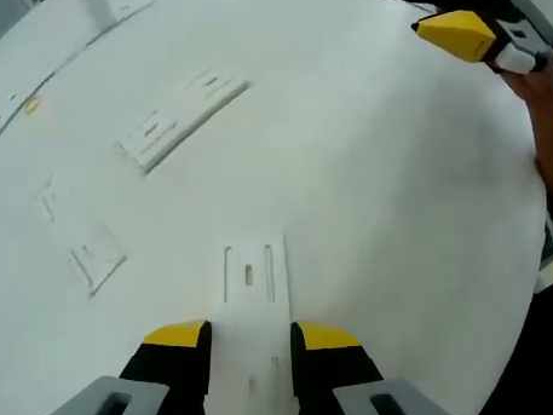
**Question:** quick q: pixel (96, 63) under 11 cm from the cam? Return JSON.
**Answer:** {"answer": false}

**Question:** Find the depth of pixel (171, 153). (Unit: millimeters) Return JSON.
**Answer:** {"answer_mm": 170}

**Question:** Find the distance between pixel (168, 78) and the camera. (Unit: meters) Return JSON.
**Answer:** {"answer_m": 0.195}

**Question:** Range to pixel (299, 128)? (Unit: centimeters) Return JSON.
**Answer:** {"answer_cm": 18.3}

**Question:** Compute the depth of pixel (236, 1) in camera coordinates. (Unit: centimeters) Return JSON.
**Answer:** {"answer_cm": 25.0}

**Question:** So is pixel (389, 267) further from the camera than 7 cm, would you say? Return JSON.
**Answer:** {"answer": true}

